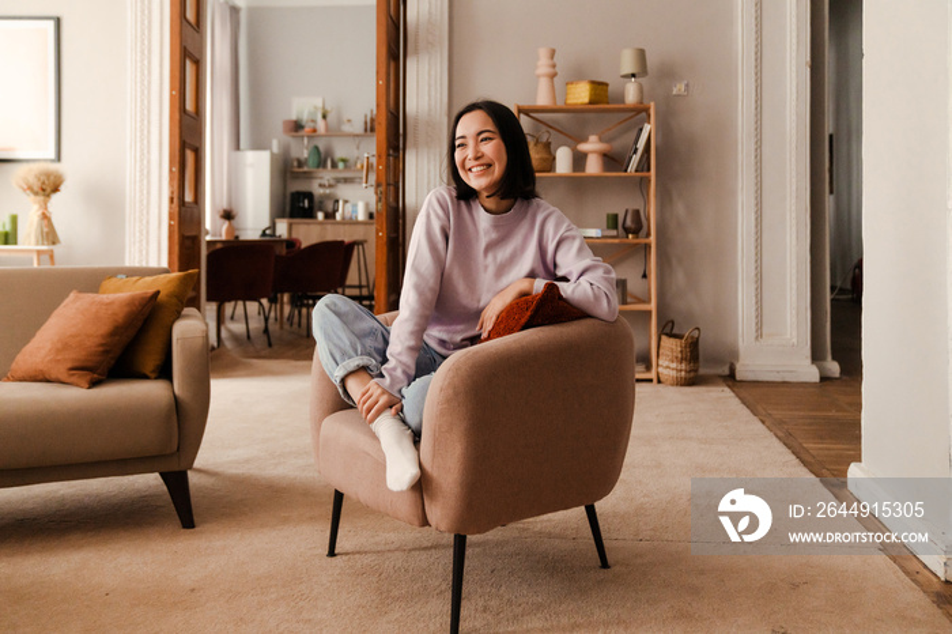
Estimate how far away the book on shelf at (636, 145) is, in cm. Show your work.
Opposite edges: (644, 123), (634, 173)
Physical size ≈ 28.9 cm
Size in pixels = √((644 - 634)² + (173 - 123)²) = 51 px
Focal length ≈ 840 px
Depth = focal length × physical size / size in pixels = 840 × 28.9 / 51 = 476.0 cm
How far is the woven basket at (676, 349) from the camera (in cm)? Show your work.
Opposite edges: (673, 320), (671, 386)
Physical size ≈ 36.5 cm
Size in pixels = √((673 - 671)² + (386 - 320)²) = 66 px
Depth = focal length × physical size / size in pixels = 840 × 36.5 / 66 = 464.5 cm
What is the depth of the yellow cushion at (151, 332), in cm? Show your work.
Opposite edges: (149, 276), (149, 379)
Physical size ≈ 31.1 cm
Size in pixels = 379 - 276 = 103 px
Depth = focal length × physical size / size in pixels = 840 × 31.1 / 103 = 253.6 cm
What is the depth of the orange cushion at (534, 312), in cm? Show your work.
Opposite edges: (480, 341), (588, 316)
Physical size ≈ 23.5 cm
Size in pixels = √((588 - 480)² + (341 - 316)²) = 111 px
Depth = focal length × physical size / size in pixels = 840 × 23.5 / 111 = 177.8 cm
